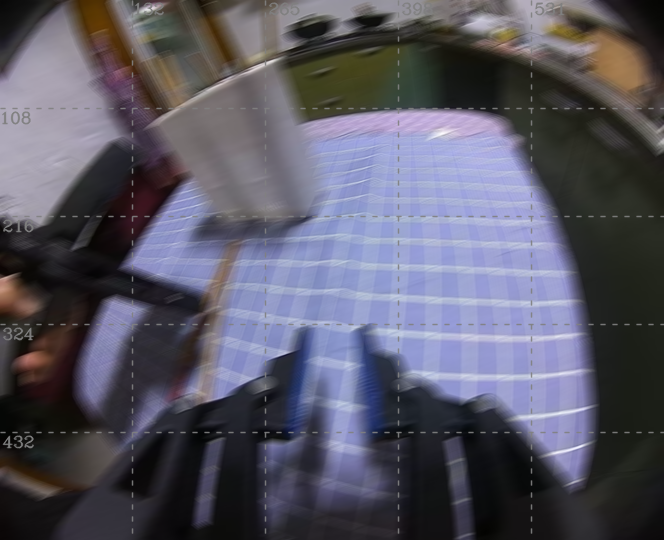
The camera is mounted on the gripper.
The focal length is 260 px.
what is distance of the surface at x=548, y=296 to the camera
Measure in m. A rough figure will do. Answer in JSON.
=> {"answer_m": 0.14}
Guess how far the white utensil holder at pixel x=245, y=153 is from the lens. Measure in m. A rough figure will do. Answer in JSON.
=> {"answer_m": 0.20}
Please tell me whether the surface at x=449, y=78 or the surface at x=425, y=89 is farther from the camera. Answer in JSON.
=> {"answer": "surface at x=425, y=89"}
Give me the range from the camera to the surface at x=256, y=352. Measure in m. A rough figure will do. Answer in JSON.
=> {"answer_m": 0.19}
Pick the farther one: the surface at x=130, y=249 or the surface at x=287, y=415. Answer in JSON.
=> {"answer": "surface at x=130, y=249"}
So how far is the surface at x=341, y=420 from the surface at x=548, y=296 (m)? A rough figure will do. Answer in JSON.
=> {"answer_m": 0.18}
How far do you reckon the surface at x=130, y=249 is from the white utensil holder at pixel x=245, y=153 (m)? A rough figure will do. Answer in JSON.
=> {"answer_m": 1.38}
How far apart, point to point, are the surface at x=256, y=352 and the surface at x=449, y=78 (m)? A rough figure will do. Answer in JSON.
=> {"answer_m": 1.42}
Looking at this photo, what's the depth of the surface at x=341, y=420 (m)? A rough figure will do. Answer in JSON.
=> {"answer_m": 0.14}
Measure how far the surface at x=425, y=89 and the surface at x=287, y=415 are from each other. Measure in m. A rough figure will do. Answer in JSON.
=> {"answer_m": 1.83}
